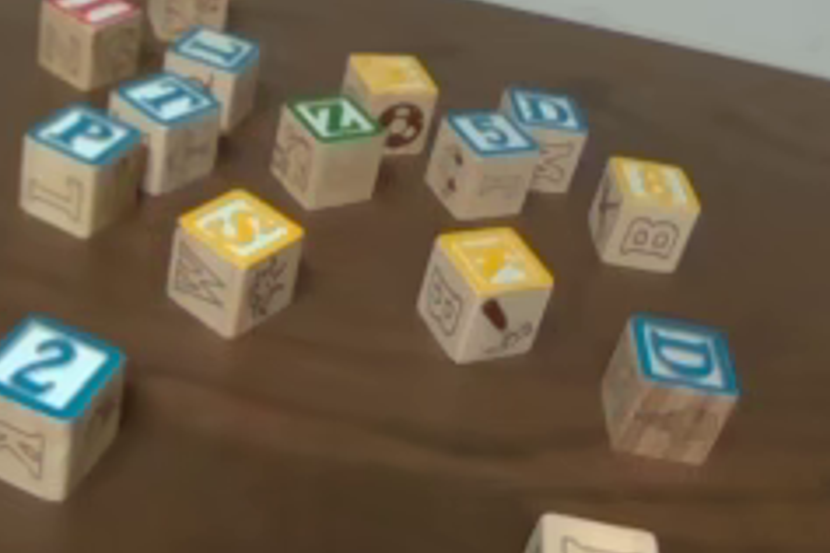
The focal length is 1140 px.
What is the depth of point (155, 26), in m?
0.512
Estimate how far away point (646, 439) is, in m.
0.346
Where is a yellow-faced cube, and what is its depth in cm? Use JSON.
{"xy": [236, 257], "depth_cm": 34.3}
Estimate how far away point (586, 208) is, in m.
0.464
